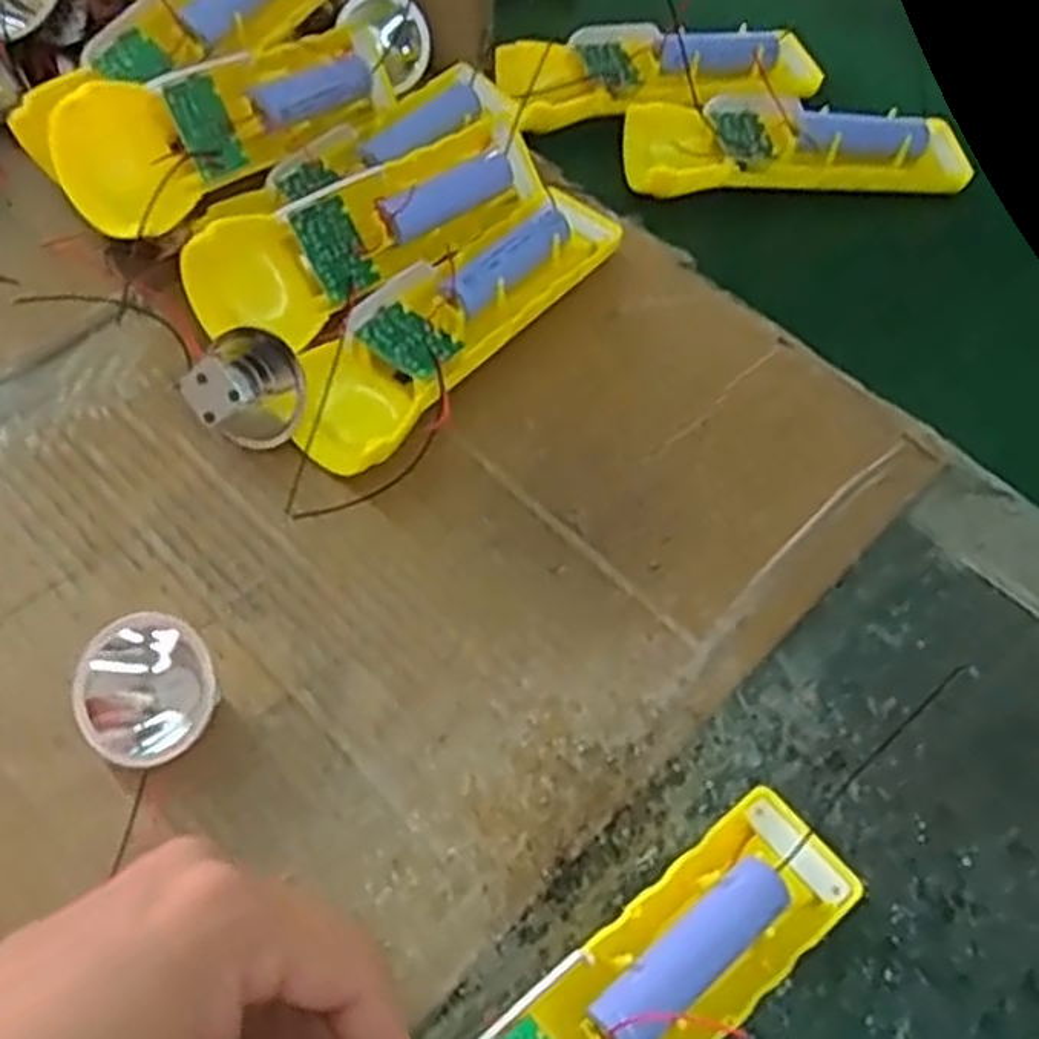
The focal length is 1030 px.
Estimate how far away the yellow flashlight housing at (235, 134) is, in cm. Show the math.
Opposite edges: (53, 169), (394, 94)
Physical span ≈ 13.8 cm
Apparent span = √((394 - 53)² + (169 - 94)²) = 349 px
Distance = focal length · physical span / apparent span = 1030 · 13.8 / 349 = 40.7 cm
